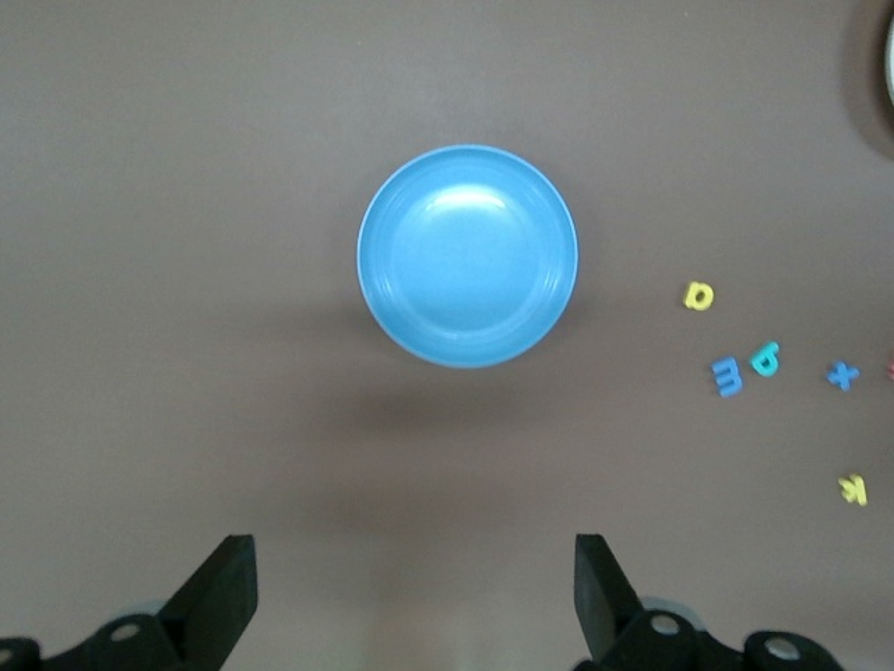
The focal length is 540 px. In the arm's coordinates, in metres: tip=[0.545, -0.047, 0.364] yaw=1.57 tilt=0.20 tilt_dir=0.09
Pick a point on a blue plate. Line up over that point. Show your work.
Blue plate: pixel (467, 243)
Going straight down, the gripper lands at: (432, 301)
Gap right in the picture ≈ 0.034 m
Gap up in the picture ≈ 0.052 m
Picture right, in the arm's axes = (cos(yaw), sin(yaw)) = (cos(1.57), sin(1.57)) = (0.001, 1.000)
Picture up, in the arm's axes = (-sin(yaw), cos(yaw)) = (-1.000, 0.001)
Move = gap right · picture right + gap up · picture up = 0.034 · (0.001, 1.000) + 0.052 · (-1.000, 0.001) = (-0.052, 0.034) m
Target = tip + move = (0.545, -0.047) + (-0.052, 0.034) = (0.493, -0.013) m
Distance to move = √((-0.052)² + 0.034²) = 0.062 m
Lined up before the move (within 0.02 m)? 0.062 ≥ 0.02, so no
